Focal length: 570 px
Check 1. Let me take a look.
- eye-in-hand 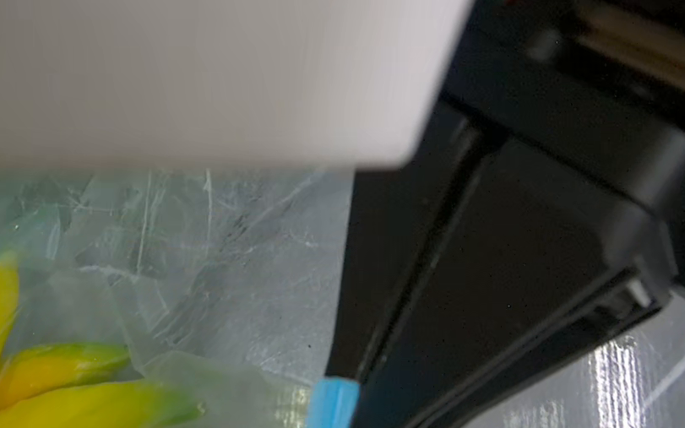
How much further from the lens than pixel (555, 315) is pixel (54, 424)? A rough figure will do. ~16 cm
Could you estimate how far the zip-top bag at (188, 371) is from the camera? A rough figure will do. ~28 cm
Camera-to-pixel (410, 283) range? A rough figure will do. ~10 cm
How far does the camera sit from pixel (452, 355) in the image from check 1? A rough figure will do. ~9 cm
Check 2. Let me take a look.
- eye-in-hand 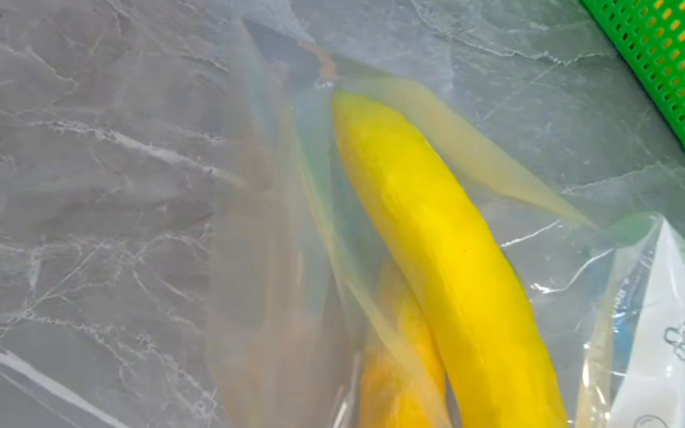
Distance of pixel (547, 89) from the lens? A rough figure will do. ~36 cm
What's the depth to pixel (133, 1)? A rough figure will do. ~34 cm
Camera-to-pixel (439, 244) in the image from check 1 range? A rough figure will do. ~9 cm
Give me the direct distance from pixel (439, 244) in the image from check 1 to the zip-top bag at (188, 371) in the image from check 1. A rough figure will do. ~23 cm
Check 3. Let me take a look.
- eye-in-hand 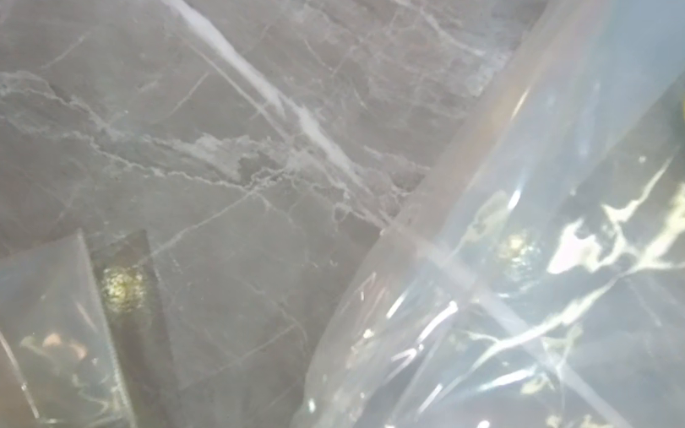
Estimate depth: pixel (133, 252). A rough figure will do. ~14 cm
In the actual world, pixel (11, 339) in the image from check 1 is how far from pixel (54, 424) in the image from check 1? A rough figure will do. ~8 cm
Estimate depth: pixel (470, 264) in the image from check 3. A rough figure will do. ~14 cm
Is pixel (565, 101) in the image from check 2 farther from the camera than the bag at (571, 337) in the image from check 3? Yes
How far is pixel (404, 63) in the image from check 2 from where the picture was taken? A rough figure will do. ~35 cm
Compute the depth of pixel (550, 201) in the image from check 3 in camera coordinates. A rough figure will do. ~15 cm
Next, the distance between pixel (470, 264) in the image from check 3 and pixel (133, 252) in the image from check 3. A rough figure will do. ~9 cm
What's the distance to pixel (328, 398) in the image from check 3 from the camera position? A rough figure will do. ~14 cm
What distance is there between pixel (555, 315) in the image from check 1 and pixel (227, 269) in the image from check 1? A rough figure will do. ~25 cm
